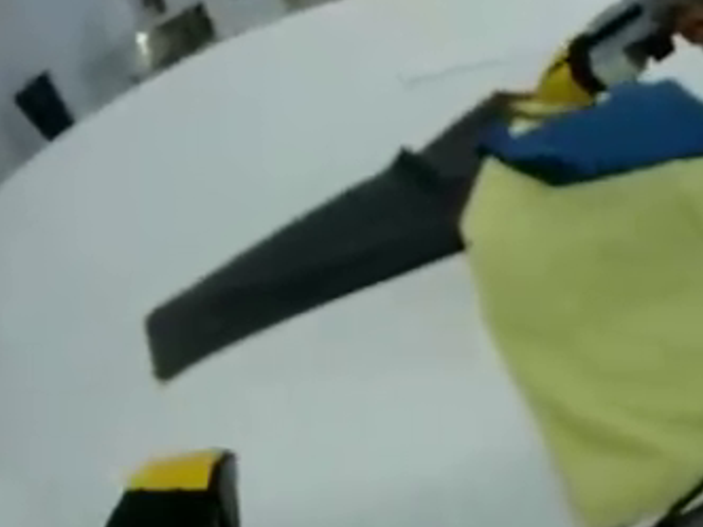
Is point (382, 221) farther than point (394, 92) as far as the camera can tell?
No

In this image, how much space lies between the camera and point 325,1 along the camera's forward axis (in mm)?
3638

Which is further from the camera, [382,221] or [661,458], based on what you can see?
[382,221]

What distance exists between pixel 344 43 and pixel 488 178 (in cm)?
51.4

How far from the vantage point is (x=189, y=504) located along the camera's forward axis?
3.25 inches

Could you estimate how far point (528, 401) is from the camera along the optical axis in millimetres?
260

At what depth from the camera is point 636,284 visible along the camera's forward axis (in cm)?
28.0

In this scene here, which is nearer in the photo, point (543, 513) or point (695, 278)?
point (543, 513)

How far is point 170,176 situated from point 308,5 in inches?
150.55

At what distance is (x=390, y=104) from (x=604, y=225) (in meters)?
0.33

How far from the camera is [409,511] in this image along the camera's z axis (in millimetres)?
245

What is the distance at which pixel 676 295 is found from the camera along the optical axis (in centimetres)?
26.2

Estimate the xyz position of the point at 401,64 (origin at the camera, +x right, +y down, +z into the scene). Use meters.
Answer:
(0.060, -0.298, 0.631)

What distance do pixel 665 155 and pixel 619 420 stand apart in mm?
278

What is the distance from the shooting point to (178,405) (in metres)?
0.36

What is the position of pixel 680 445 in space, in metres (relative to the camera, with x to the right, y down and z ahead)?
(0.188, 0.113, 0.199)

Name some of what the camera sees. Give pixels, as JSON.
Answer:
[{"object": "blue band", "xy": [617, 136]}]

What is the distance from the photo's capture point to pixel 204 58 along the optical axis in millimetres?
1016
